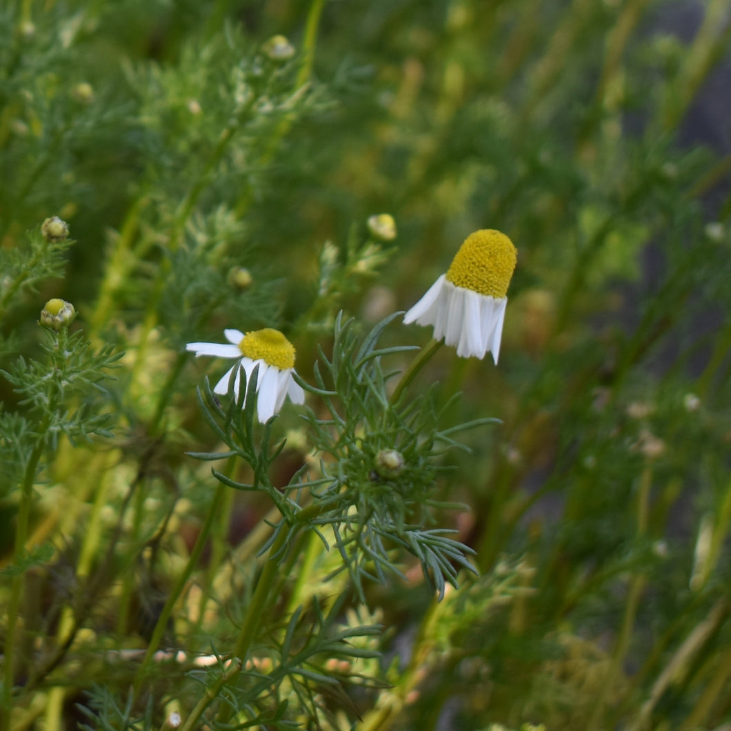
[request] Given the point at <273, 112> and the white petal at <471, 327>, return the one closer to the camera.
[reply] Between the point at <273, 112> and the white petal at <471, 327>, the one more in the foreground is the white petal at <471, 327>.
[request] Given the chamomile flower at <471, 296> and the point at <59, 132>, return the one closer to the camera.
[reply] Between the chamomile flower at <471, 296> and the point at <59, 132>, the one more in the foreground is the chamomile flower at <471, 296>.
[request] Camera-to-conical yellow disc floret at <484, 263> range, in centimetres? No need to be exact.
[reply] Along the camera's viewing axis, the conical yellow disc floret at <484, 263> is 15 centimetres out.
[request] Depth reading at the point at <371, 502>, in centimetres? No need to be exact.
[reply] The z-distance from the camera to the point at <371, 502> is 15 centimetres.
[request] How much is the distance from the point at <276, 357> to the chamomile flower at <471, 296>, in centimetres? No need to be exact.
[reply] The estimated distance from the chamomile flower at <471, 296> to the point at <276, 357> is 3 centimetres.
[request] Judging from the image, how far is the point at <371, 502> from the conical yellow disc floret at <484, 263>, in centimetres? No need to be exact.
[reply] The real-world distance between the point at <371, 502> and the conical yellow disc floret at <484, 263> is approximately 3 centimetres.
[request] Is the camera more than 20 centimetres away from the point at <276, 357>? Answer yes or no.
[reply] No.
